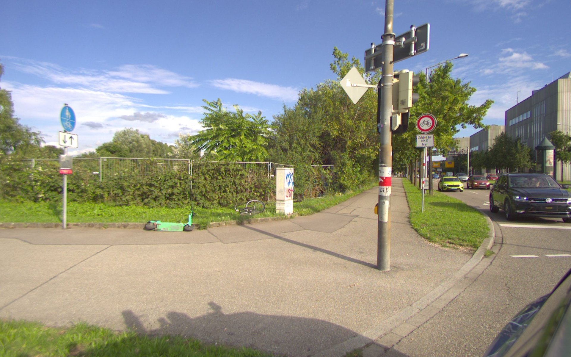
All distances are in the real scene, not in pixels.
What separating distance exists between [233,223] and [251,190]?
5.34m

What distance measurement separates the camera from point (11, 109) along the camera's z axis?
27.1 m

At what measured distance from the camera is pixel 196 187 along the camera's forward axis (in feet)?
37.3

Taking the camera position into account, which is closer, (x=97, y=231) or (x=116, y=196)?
(x=97, y=231)

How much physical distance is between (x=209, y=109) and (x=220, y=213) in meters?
7.08

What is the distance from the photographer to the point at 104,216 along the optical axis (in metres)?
8.76

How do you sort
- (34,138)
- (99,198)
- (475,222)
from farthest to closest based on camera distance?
(34,138) → (99,198) → (475,222)

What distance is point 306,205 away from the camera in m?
11.4

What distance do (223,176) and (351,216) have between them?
18.2 ft

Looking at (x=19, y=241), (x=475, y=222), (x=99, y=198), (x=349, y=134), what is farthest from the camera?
(x=349, y=134)

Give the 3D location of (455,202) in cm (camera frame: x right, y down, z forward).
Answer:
(839, 128, 1423)

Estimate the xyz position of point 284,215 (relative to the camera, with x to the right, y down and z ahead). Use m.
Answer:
(0.09, 1.19, 8.98)

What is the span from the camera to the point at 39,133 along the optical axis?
2940 centimetres

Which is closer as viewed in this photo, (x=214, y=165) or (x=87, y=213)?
(x=87, y=213)

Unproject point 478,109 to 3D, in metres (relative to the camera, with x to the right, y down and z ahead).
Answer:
(10.58, -3.40, 15.92)

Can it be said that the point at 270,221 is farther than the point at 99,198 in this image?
No

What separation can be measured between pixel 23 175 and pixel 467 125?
23.9 m

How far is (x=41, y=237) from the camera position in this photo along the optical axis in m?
5.99

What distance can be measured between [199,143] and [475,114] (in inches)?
573

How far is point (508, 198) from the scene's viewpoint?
10.8 m

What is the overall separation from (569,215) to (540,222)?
73cm

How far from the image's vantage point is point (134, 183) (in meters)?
11.5

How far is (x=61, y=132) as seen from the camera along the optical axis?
6.72 m
